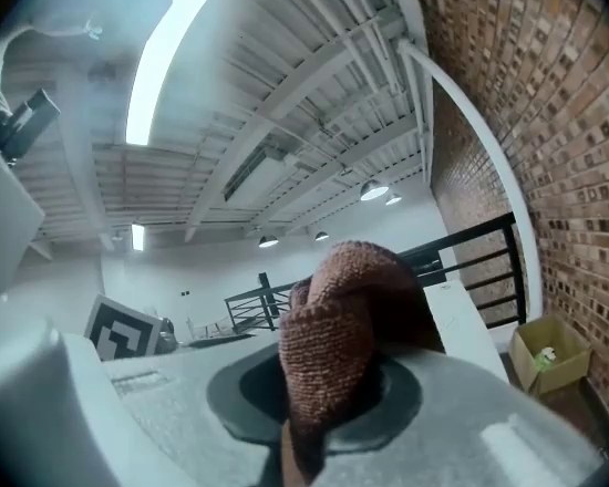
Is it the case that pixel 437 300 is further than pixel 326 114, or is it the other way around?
pixel 326 114

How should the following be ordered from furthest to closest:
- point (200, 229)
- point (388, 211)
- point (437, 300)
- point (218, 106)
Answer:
point (388, 211)
point (200, 229)
point (218, 106)
point (437, 300)

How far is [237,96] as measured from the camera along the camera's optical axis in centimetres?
140.2

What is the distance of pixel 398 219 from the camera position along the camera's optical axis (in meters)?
5.232

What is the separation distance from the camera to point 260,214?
4.730 meters

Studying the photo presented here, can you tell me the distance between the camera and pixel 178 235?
398.7cm

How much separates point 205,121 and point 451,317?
260.7cm

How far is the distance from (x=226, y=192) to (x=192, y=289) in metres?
2.740

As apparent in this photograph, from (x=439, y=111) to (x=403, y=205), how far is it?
13.971 ft

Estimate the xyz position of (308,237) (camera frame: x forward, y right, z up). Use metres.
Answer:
(7.310, 0.166, 0.264)

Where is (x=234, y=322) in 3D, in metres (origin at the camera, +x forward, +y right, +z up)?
(3.279, -1.516, -1.675)

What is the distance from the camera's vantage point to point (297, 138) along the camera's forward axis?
7.541 feet

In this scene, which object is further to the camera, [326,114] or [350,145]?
[350,145]

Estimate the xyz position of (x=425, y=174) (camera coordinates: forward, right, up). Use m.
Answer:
(3.931, 3.466, 2.027)

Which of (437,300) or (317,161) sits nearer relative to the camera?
(437,300)

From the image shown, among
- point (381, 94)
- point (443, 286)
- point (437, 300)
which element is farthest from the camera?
point (381, 94)

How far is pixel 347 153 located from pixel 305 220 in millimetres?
3204

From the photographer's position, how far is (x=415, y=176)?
4.705 metres

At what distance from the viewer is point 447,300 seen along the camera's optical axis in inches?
21.75

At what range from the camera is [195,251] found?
4.226m

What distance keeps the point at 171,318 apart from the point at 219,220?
2774 millimetres

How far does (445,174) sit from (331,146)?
2.137m

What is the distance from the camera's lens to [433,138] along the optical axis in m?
1.968
